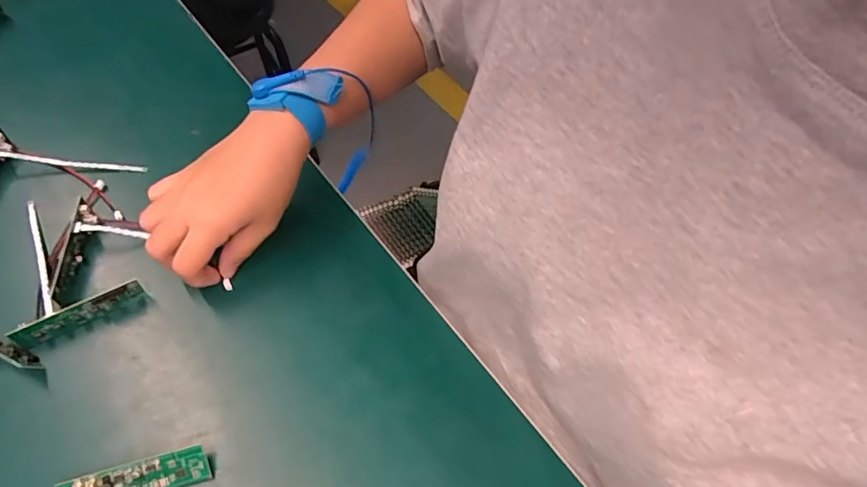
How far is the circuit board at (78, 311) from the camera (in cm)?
34.1
